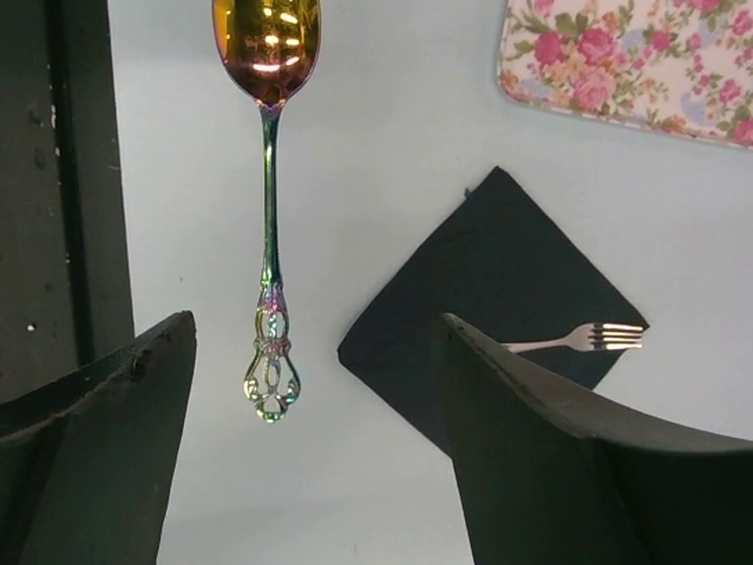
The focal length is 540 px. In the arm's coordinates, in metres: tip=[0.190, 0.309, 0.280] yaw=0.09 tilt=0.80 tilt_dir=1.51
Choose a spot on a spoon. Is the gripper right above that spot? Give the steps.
Spoon: pixel (269, 22)
Where the gripper would land: (263, 246)
Gap right in the picture ~ -0.006 m
Gap up in the picture ~ 0.102 m
Picture right, in the arm's axes = (cos(yaw), sin(yaw)) = (cos(0.09), sin(0.09)) = (0.996, 0.090)
Picture up, in the arm's axes = (-sin(yaw), cos(yaw)) = (-0.090, 0.996)
Move = gap right * picture right + gap up * picture up = -0.006 * (0.996, 0.090) + 0.102 * (-0.090, 0.996) = (-0.015, 0.101) m
Target = tip + move = (0.190, 0.309) + (-0.015, 0.101) = (0.175, 0.410) m
Distance to move = sqrt((-0.015)**2 + 0.101**2) = 0.102 m
Lined up (within 0.02 m)? 0.102 >= 0.02, so no
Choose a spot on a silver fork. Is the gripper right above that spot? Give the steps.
Silver fork: pixel (594, 337)
Where the gripper would land: (263, 246)
Gap right in the picture ~ 0.277 m
Gap up in the picture ~ -0.081 m
Picture right, in the arm's axes = (cos(yaw), sin(yaw)) = (cos(0.09), sin(0.09)) = (0.996, 0.090)
Picture up, in the arm's axes = (-sin(yaw), cos(yaw)) = (-0.090, 0.996)
Move = gap right * picture right + gap up * picture up = 0.277 * (0.996, 0.090) + (-0.081) * (-0.090, 0.996) = (0.283, -0.056) m
Target = tip + move = (0.190, 0.309) + (0.283, -0.056) = (0.473, 0.253) m
Distance to move = sqrt(0.283**2 + (-0.056)**2) = 0.288 m
Lined up (within 0.02 m)? 0.288 >= 0.02, so no
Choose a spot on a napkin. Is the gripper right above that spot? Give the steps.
Napkin: pixel (499, 267)
Where the gripper would land: (263, 246)
Gap right in the picture ~ 0.189 m
Gap up in the picture ~ -0.021 m
Picture right, in the arm's axes = (cos(yaw), sin(yaw)) = (cos(0.09), sin(0.09)) = (0.996, 0.090)
Picture up, in the arm's axes = (-sin(yaw), cos(yaw)) = (-0.090, 0.996)
Move = gap right * picture right + gap up * picture up = 0.189 * (0.996, 0.090) + (-0.021) * (-0.090, 0.996) = (0.190, -0.004) m
Target = tip + move = (0.190, 0.309) + (0.190, -0.004) = (0.380, 0.305) m
Distance to move = sqrt(0.190**2 + (-0.004)**2) = 0.190 m
Lined up (within 0.02 m)? 0.190 >= 0.02, so no
